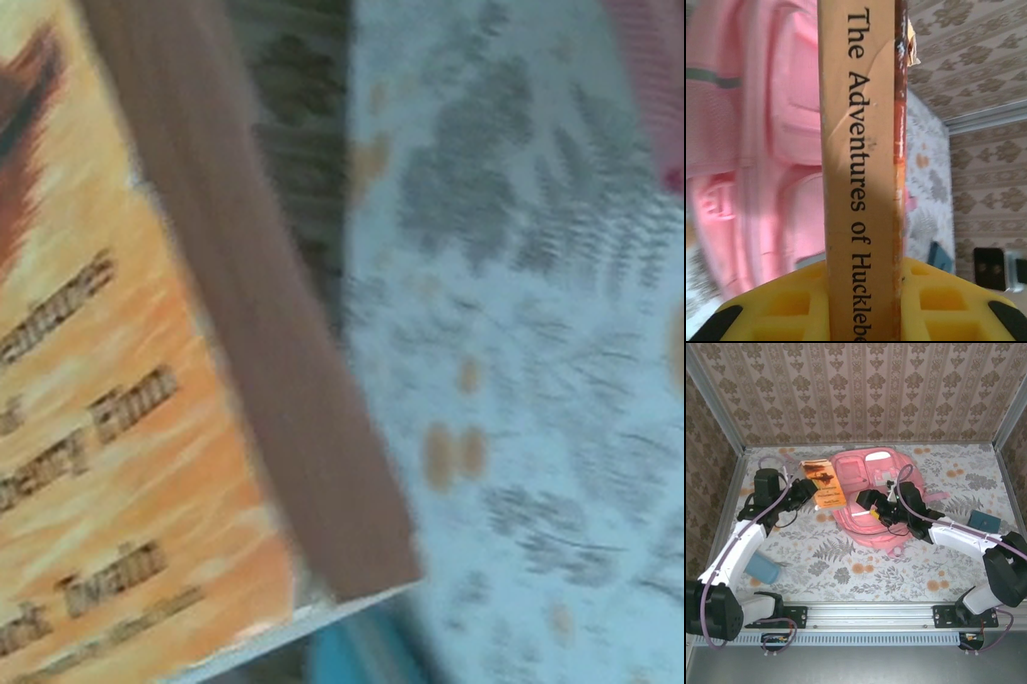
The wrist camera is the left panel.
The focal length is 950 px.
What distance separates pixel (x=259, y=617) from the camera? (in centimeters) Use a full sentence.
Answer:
The scene depth at pixel (x=259, y=617) is 14.2 cm.
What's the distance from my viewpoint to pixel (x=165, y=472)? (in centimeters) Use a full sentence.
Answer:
In this image, the depth of pixel (x=165, y=472) is roughly 15.5 cm.
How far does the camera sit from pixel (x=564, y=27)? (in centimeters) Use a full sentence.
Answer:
Measured from the camera, pixel (x=564, y=27) is 39.8 cm away.
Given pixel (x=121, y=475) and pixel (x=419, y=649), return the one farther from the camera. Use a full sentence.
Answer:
Between pixel (x=419, y=649) and pixel (x=121, y=475), the one that lies farther from the camera is pixel (x=419, y=649).
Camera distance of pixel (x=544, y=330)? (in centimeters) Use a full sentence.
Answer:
The distance from the camera to pixel (x=544, y=330) is 40.2 cm.
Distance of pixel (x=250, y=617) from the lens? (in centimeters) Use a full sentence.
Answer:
The camera sees pixel (x=250, y=617) at a depth of 14.3 cm.
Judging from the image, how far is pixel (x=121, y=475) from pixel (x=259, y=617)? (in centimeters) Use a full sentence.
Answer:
A straight line from pixel (x=121, y=475) to pixel (x=259, y=617) would be 3.6 cm long.
